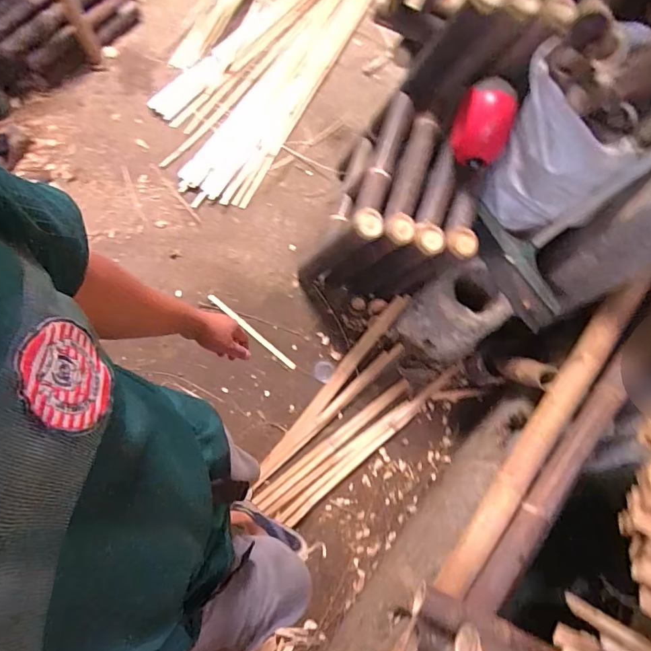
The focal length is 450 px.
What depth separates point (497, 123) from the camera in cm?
113.2

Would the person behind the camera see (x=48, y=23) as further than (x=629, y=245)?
Yes

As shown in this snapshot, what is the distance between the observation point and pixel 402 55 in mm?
1562

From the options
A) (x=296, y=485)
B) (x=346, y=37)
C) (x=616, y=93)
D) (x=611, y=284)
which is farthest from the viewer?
(x=346, y=37)

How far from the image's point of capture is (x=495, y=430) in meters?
1.389

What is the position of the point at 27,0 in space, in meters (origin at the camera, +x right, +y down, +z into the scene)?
(-0.940, -1.020, 1.414)

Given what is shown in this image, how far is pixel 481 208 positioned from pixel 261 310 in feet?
2.559

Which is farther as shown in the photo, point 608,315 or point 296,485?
point 296,485

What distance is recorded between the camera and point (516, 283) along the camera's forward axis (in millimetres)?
1267

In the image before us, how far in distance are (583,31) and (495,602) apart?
1.161 metres

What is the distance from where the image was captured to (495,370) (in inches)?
59.49

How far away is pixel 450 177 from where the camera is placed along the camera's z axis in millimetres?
1289

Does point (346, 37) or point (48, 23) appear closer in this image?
point (48, 23)

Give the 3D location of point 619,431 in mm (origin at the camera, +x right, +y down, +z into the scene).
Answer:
(808, 294, 1248)

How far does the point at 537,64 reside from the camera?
3.269 ft

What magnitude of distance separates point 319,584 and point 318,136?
160.6 centimetres

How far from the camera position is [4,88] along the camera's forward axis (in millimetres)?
1557

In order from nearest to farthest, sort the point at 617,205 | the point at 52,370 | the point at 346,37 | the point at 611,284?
the point at 52,370 < the point at 617,205 < the point at 611,284 < the point at 346,37

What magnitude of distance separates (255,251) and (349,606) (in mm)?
1196

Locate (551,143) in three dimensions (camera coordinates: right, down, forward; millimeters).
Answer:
(512, -410, 1055)

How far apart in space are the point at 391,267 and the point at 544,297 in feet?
1.538

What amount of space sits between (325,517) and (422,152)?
1.130 m

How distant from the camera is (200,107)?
5.568 ft
